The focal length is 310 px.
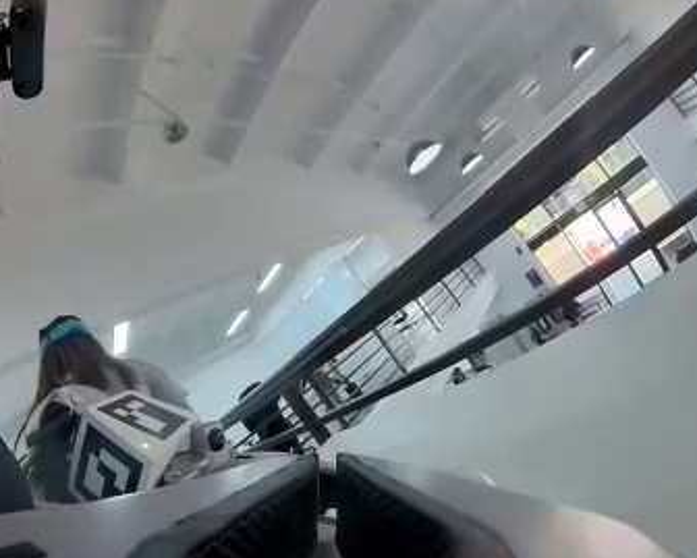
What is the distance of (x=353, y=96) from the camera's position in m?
3.523

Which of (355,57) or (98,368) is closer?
(98,368)

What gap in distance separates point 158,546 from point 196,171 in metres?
3.596

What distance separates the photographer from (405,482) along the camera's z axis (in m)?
0.081

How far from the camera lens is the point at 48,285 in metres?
1.979

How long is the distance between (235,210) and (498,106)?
4309mm

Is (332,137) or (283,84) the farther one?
(332,137)

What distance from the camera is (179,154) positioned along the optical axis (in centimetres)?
276.9

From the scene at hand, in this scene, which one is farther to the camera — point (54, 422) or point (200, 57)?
point (200, 57)

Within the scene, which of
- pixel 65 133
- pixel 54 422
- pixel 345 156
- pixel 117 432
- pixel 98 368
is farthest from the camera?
pixel 345 156

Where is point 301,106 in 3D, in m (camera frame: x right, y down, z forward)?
(-0.505, -1.940, 3.293)

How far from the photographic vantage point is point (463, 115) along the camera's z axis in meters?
4.746

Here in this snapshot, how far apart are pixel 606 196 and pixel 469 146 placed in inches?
96.53

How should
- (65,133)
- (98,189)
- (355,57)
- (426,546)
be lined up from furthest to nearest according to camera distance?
(355,57) > (98,189) > (65,133) > (426,546)

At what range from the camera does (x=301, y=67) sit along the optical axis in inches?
111.20

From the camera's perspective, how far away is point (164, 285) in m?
2.680

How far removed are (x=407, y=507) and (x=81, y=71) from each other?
9.240 ft

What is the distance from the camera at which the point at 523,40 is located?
3620 millimetres

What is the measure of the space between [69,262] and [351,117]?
3533 mm

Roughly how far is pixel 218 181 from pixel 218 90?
1.000 meters

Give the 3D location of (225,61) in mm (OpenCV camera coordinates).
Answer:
(-1018, -1874, 2292)

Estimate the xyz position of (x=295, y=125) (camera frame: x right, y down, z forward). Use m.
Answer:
(-0.606, -1.816, 3.496)

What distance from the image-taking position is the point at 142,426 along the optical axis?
0.164 m
